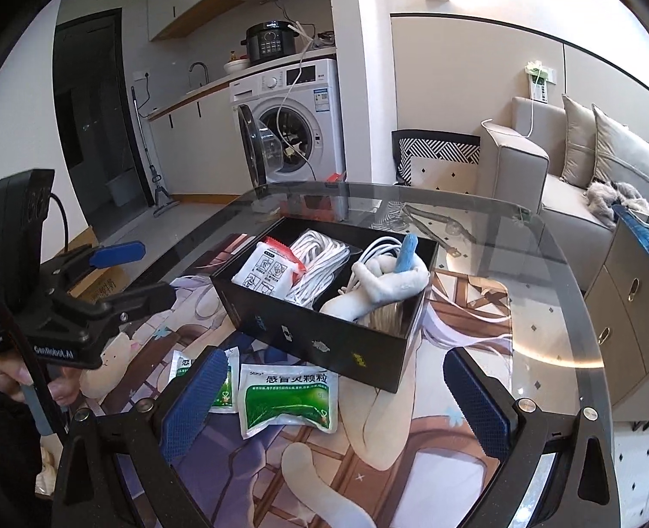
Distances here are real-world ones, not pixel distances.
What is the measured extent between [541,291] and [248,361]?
355 millimetres

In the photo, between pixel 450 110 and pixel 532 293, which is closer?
pixel 532 293

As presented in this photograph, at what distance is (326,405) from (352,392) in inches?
1.15

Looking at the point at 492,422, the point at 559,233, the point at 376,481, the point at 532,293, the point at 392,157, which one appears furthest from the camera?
the point at 392,157

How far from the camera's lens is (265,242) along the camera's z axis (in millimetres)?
252

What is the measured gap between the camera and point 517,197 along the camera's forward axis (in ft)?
2.249

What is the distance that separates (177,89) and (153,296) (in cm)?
263.7

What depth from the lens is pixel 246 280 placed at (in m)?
0.228

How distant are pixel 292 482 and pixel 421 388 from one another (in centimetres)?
12.6

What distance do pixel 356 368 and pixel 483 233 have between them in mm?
353

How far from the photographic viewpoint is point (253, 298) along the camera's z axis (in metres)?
0.205

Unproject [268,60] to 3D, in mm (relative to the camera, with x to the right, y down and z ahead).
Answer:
(-309, -1080, 1068)

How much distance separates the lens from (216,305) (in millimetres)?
304

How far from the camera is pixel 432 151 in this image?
140.3 cm

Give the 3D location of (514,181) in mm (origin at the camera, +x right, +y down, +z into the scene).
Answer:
(610, -278, 661)

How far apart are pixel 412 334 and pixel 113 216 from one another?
319.8cm

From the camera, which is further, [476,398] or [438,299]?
[438,299]

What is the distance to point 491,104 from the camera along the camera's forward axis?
1059 mm

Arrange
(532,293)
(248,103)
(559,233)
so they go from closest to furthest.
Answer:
(532,293), (559,233), (248,103)

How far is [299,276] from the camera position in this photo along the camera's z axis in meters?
0.234

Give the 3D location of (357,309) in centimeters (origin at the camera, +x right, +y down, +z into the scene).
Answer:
(2.4, 3.2, 18.5)

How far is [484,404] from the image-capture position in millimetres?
66

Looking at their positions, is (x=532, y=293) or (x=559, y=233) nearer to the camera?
(x=532, y=293)
